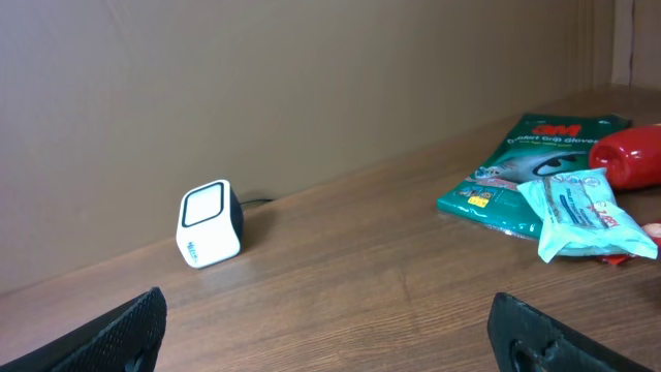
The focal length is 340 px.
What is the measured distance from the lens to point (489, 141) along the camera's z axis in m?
0.56

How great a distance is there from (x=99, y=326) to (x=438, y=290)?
309mm

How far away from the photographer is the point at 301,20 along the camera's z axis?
522 millimetres

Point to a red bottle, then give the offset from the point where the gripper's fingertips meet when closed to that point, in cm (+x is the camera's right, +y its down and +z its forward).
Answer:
(629,155), offset (29.9, -6.4, 23.4)

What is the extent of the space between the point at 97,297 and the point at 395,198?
1.676 ft

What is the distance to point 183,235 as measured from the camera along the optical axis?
497mm

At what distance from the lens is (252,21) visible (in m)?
0.52

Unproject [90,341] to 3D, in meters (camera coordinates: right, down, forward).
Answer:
(-0.047, 0.031, 0.066)

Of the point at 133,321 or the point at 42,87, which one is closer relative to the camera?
the point at 133,321

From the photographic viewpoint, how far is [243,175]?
0.62 meters

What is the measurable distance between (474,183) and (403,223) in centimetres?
10.6

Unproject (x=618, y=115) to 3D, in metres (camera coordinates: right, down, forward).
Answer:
(0.438, -0.105, 0.500)

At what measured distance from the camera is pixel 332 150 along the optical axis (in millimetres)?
617

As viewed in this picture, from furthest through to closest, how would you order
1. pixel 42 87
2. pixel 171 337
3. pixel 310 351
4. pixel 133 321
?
pixel 42 87 → pixel 171 337 → pixel 310 351 → pixel 133 321

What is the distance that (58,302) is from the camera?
22.92 inches

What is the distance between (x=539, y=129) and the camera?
19.71 inches

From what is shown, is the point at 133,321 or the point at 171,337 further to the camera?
the point at 171,337

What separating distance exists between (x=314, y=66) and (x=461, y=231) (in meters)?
0.35

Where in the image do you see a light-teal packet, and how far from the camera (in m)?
(589, 211), 0.311 m
